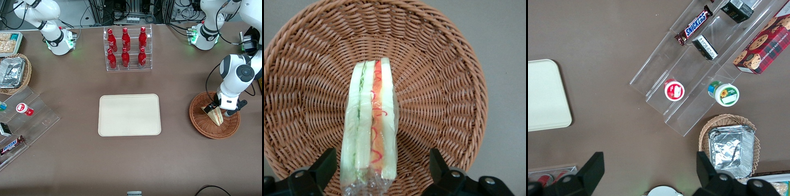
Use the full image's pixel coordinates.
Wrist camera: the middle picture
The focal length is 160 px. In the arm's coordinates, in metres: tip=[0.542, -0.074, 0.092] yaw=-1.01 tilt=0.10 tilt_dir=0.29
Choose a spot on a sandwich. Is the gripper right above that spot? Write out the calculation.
Sandwich: at (371, 126)
Where the gripper would land: (384, 150)
Gap right in the picture ≈ -0.011 m
Gap up in the picture ≈ 0.030 m
Picture right, in the arm's axes = (cos(yaw), sin(yaw)) = (cos(-1.01), sin(-1.01)) = (0.532, -0.847)
Picture up, in the arm's axes = (-sin(yaw), cos(yaw)) = (0.847, 0.532)
Move = gap right × picture right + gap up × picture up = -0.011 × (0.532, -0.847) + 0.030 × (0.847, 0.532) = (0.020, 0.025) m
New position = tip + move = (0.542, -0.074) + (0.020, 0.025) = (0.562, -0.049) m
Distance to move = √(0.020² + 0.025²) = 0.032 m
Lined up (within 0.02 m)? 0.032 ≥ 0.02, so no
